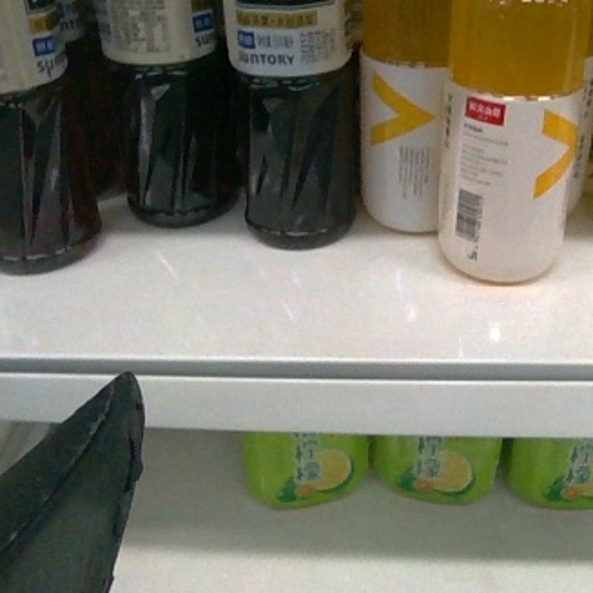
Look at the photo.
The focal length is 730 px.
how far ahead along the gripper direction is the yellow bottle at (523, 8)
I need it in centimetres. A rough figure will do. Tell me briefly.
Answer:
It's 24 centimeters.
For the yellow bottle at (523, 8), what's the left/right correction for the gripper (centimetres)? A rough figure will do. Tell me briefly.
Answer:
From here, 5 centimeters right.
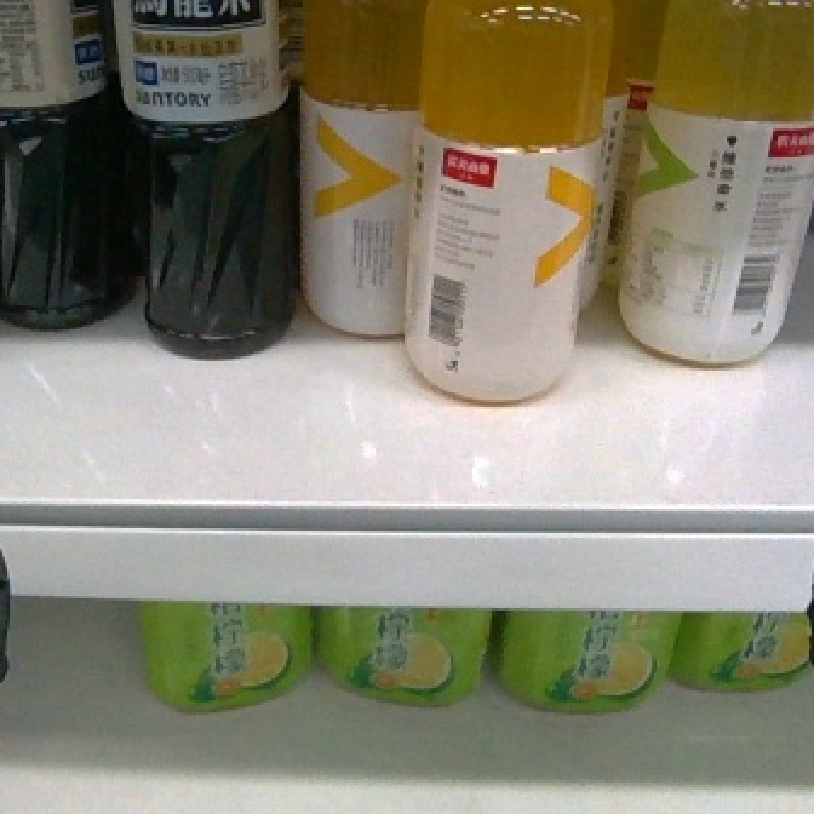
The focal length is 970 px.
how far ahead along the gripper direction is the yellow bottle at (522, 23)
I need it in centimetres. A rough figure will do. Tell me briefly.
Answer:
It's 24 centimeters.
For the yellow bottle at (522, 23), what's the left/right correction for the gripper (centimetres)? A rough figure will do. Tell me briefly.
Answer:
From here, 5 centimeters right.
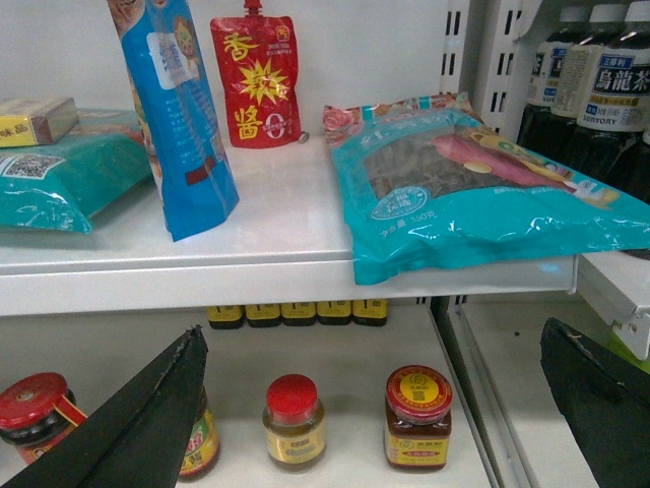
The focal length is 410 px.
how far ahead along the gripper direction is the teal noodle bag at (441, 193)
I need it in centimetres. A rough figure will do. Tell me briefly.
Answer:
It's 19 centimeters.
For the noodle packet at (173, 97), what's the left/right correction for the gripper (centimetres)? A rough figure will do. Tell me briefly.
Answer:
From here, 11 centimeters left.
